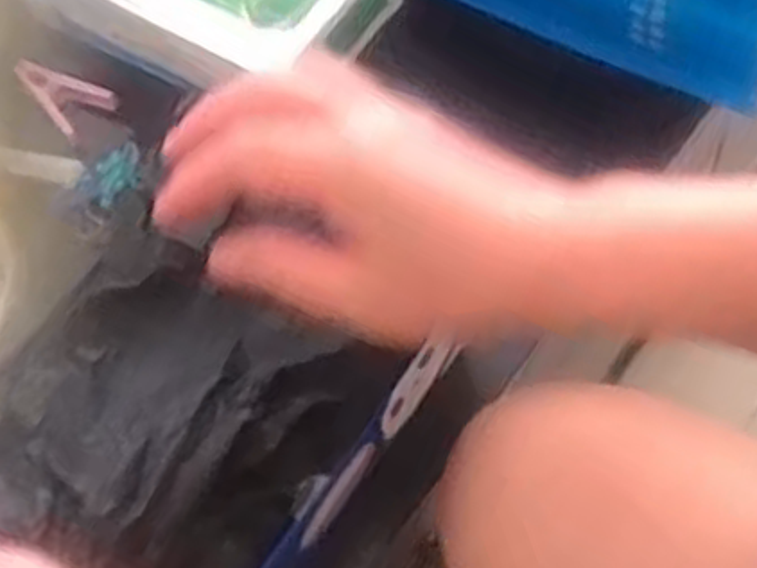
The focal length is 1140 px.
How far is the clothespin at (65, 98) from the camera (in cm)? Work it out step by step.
Edges: (14, 69), (76, 141)
Actual size ≈ 4.8 cm
Size in pixels = √((76 - 14)² + (141 - 69)²) = 95 px
Distance from the camera = focal length × actual size / size in pixels = 1140 × 4.8 / 95 = 57.6 cm
